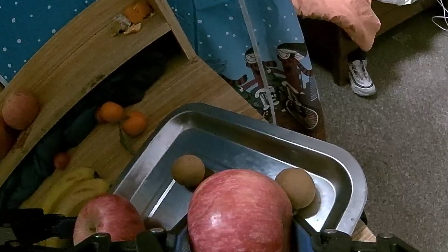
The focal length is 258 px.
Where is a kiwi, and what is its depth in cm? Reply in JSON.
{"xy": [296, 187], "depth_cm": 16.3}
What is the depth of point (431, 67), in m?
1.04
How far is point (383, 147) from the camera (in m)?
0.93
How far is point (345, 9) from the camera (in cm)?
80.7
